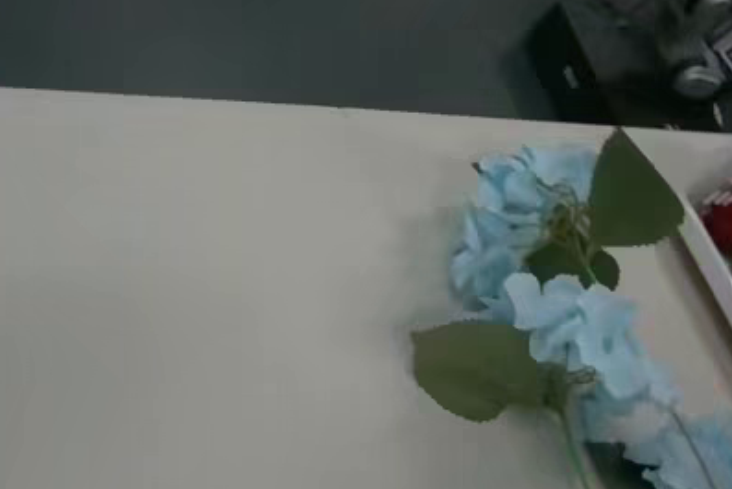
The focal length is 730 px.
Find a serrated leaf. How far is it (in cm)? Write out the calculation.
Position in the image: (625, 198)
Endpoints: (595, 167), (653, 242)
Apparent size = sqrt((653 - 595)^2 + (242 - 167)^2) = 95 px
Actual size ≈ 7.2 cm
Depth = focal length * actual size / apparent size = 730 * 7.2 / 95 = 55.3 cm
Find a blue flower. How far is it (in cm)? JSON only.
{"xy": [721, 484], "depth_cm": 50.7}
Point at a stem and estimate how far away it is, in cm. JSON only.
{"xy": [574, 447], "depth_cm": 54.9}
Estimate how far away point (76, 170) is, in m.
0.45
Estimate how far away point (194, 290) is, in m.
0.45
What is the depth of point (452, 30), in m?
2.35
